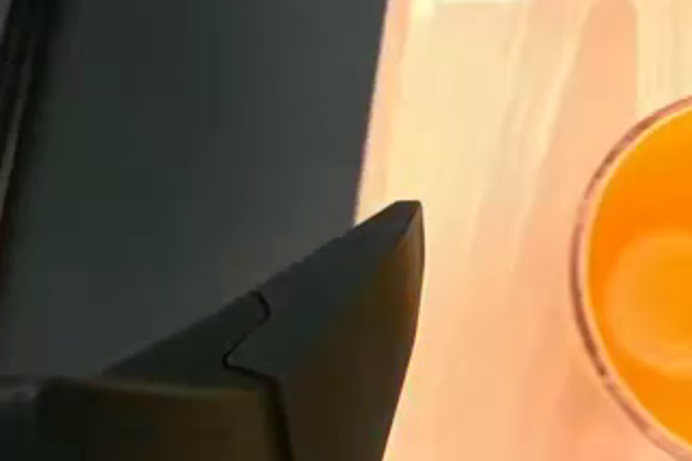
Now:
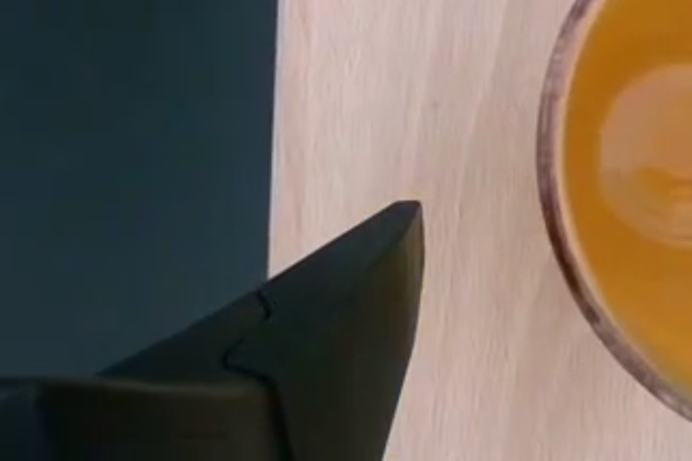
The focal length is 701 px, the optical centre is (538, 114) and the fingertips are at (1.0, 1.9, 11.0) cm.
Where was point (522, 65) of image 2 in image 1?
[550, 223]
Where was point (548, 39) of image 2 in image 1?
[574, 197]
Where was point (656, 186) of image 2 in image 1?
[656, 328]
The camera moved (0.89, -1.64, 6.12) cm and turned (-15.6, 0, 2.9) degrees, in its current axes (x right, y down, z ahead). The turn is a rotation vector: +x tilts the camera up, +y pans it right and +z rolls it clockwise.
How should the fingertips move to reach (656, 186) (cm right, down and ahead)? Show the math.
Same point in image 1: (656, 328)
Lens distortion: small
Without the rotation = (656, 328) rotated by (15.6, 0, -2.9) degrees = (657, 125)
Shift in y = 125 - 186 = -61 px
Pixels from centre = 125 - 114 = 11 px
Depth = (focal length × move down - pixels from centre × move ahead) / shift = (701 × (-1.64) - 11 × 6.12) / (-61) = (-1149.64 - 67.32) / (-61) = -1216.96 / (-61) = 20.0 cm
Right of the camera = (x - centre x) × depth / focal length = (656 - 538) × 20.0 / 701 = 3.4 cm
Down from the camera = (y - centre y) × depth / focal length = (186 - 114) × 20.0 / 701 = 2.1 cm
Offset = (right, down, depth) - fingertips = (3.4, 2.1, 20.0) - (1.0, 1.9, 11.0) = (2.4, 0.2, 9.0) cm
Between the fingers? no
